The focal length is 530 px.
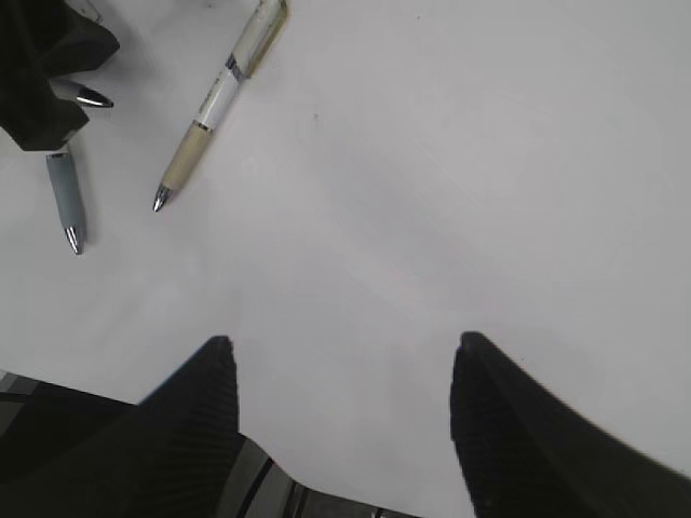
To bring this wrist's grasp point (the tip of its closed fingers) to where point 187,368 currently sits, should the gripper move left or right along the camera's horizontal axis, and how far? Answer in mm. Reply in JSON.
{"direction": "left", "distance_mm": 29}

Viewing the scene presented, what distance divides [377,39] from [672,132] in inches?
6.75

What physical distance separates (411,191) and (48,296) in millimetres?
219

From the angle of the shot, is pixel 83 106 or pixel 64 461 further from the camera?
pixel 83 106

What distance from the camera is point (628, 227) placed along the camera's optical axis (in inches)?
11.95

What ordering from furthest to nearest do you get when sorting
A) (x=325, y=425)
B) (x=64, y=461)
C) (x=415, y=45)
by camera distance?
(x=325, y=425) → (x=415, y=45) → (x=64, y=461)

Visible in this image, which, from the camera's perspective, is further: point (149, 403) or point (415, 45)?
point (415, 45)

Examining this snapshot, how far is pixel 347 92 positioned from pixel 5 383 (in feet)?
0.910

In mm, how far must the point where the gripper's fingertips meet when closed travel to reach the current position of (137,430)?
51

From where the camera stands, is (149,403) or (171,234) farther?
(171,234)

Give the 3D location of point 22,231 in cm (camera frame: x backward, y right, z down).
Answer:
(-30.4, -18.5, -0.4)

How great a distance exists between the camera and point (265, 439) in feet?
1.052

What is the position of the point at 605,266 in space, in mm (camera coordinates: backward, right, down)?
(-307, 148, 15)

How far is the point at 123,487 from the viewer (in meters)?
0.065

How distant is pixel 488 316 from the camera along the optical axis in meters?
0.311

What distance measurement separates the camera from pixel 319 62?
11.49 inches

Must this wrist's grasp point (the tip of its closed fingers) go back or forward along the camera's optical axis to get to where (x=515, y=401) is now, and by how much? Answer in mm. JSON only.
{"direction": "back", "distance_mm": 34}

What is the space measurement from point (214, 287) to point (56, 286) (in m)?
0.091

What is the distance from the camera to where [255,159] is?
0.979 feet

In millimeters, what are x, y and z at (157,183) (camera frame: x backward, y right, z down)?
(-300, -108, -31)

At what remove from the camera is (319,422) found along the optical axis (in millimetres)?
319

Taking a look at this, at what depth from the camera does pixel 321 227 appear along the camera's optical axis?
0.304 metres

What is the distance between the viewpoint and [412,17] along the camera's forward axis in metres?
0.289

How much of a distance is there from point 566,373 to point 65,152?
311 mm

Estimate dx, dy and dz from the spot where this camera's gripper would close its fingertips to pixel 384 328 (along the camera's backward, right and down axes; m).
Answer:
(-0.190, 0.023, 0.027)

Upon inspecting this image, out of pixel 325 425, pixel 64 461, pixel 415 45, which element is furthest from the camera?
pixel 325 425

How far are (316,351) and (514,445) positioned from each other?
23.6cm
